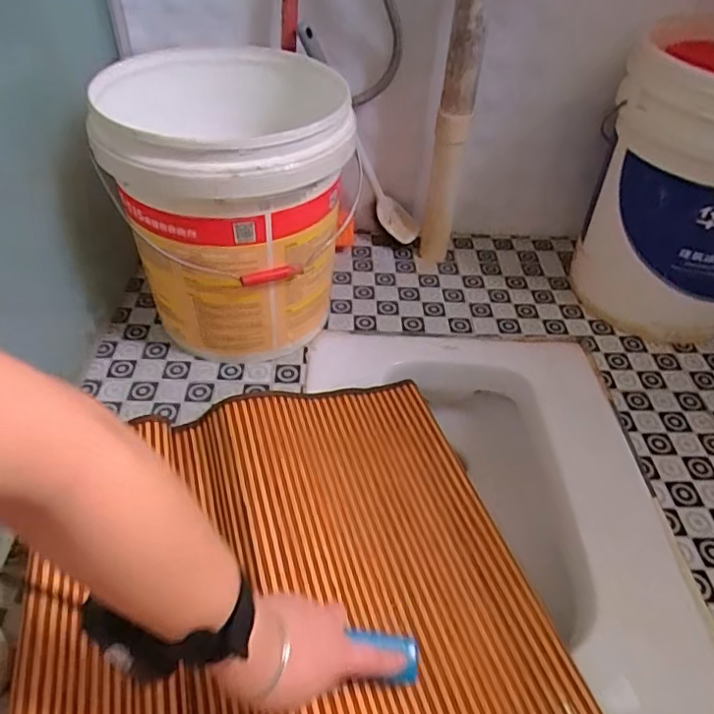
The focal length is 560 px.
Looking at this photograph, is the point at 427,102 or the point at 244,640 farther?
the point at 427,102

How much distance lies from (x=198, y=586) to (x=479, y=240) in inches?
33.58

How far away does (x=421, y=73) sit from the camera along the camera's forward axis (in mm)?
835

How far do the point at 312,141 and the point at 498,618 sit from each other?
517mm

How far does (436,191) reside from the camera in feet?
3.025

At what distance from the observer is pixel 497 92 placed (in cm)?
91.9

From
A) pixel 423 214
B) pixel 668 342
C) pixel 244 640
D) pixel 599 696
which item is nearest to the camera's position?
pixel 244 640

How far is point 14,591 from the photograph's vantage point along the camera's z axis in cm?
54.3

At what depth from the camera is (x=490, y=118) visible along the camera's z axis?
0.961 meters

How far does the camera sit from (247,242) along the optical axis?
2.079 feet

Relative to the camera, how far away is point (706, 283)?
2.553 feet

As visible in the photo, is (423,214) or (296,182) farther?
(423,214)

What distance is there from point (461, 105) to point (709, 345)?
1.693 feet

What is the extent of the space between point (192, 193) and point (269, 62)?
266 mm

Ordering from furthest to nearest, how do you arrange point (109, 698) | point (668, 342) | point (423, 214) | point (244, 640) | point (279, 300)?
point (423, 214) → point (668, 342) → point (279, 300) → point (109, 698) → point (244, 640)

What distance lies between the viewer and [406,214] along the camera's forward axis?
0.951m

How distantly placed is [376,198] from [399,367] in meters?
0.296

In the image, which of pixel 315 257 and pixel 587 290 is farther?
pixel 587 290

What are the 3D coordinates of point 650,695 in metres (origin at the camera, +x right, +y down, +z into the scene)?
(0.268, 0.309, 0.515)

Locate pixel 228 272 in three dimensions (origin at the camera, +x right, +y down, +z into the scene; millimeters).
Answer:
(-150, -98, 662)

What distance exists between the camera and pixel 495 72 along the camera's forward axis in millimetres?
883

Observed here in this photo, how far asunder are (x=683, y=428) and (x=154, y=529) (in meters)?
0.705

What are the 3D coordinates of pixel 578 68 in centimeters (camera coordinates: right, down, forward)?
(35.7, -46.4, 90.8)
